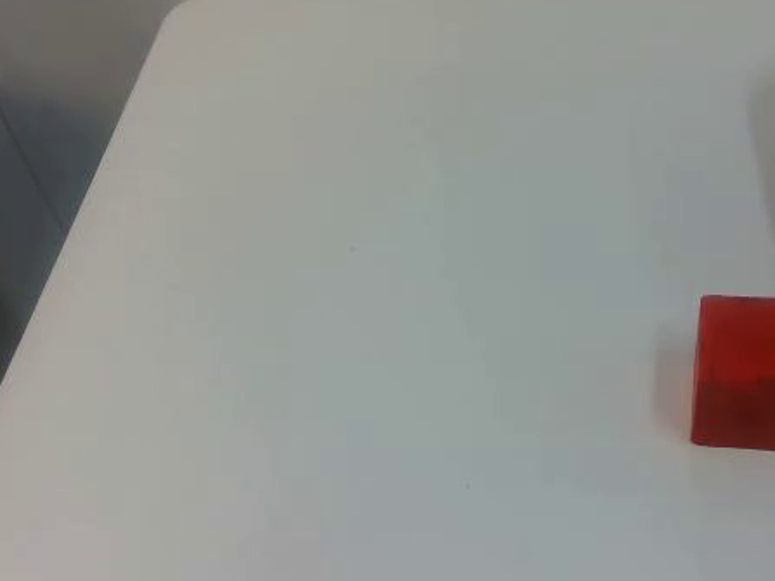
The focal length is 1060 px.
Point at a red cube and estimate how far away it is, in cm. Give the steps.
Location: (756, 382)
Endpoints: (753, 447), (760, 298)
Size in the image = √((760 - 753)² + (447 - 298)²) = 149 px
Real size ≈ 6.6 cm
Distance from the camera = focal length × real size / size in the image = 1060 × 6.6 / 149 = 47.0 cm
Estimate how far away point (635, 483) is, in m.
0.470
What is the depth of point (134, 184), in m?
0.640
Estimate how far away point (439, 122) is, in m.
0.652
